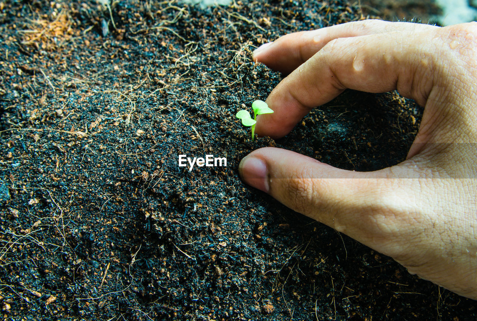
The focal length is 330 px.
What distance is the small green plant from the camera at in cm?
16.1 centimeters

